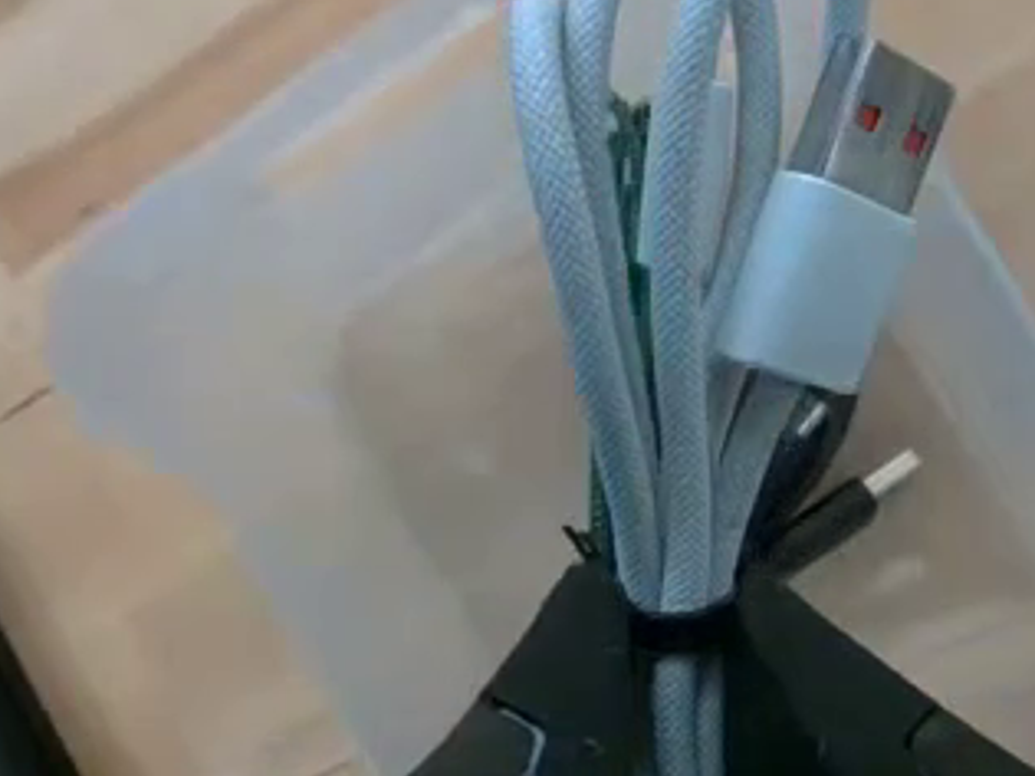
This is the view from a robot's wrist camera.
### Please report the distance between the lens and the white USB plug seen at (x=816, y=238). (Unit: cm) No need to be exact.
The camera is 10 cm from the white USB plug seen at (x=816, y=238).

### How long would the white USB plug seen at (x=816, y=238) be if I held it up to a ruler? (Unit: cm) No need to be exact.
around 3 cm

